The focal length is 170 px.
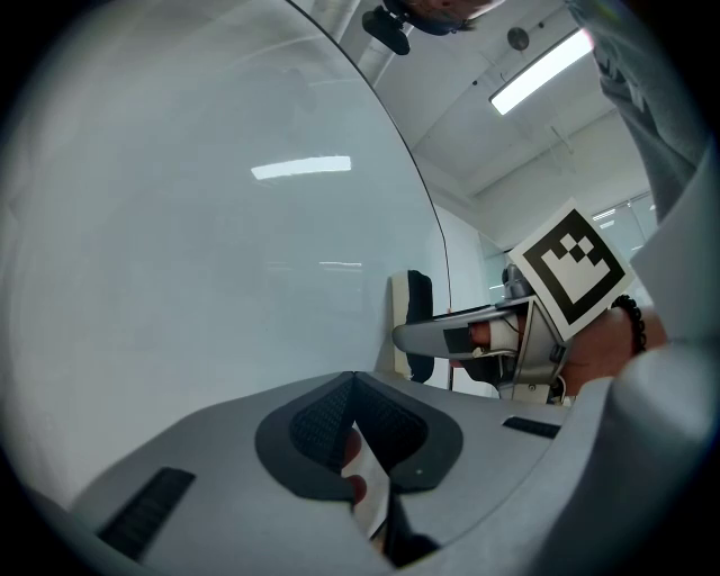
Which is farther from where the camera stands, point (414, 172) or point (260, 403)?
point (414, 172)

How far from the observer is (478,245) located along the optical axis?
1.855 meters

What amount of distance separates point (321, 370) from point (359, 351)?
0.039 m

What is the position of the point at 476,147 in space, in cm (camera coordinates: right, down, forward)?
(165.4, -199.1, 170.6)

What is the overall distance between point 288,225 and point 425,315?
0.157 metres

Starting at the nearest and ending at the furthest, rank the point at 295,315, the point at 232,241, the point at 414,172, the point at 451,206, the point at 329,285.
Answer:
the point at 232,241 → the point at 295,315 → the point at 329,285 → the point at 414,172 → the point at 451,206

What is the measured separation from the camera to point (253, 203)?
2.70 inches

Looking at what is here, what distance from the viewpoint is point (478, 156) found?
6.031ft

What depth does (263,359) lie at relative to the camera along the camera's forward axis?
0.066 meters

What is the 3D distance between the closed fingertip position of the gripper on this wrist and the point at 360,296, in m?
0.052

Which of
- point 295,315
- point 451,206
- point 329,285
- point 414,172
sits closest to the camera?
point 295,315

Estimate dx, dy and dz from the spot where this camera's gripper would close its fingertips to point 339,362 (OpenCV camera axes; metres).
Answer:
(-0.021, -0.005, -0.006)

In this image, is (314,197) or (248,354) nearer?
(248,354)

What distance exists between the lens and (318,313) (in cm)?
9.5

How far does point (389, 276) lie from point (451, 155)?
2.902 metres

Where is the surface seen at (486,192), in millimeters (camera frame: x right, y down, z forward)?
(2301, -1731, 2417)

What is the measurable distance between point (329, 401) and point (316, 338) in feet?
0.113

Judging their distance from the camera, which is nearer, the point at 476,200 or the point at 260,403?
the point at 260,403

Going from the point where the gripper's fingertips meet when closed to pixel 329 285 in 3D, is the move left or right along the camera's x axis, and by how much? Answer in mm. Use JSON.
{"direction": "left", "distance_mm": 27}

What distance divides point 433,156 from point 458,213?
90.8 cm

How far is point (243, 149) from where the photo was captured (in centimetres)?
6.2

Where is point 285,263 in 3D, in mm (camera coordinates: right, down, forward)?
(-37, -12, 80)

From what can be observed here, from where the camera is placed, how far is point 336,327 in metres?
0.106

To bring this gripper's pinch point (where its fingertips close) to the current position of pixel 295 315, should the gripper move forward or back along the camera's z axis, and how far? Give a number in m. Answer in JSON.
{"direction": "back", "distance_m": 0.028}

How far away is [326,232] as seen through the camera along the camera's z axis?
10.6cm

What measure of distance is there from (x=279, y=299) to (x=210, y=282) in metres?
0.031

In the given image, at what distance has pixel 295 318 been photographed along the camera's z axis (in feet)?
0.269
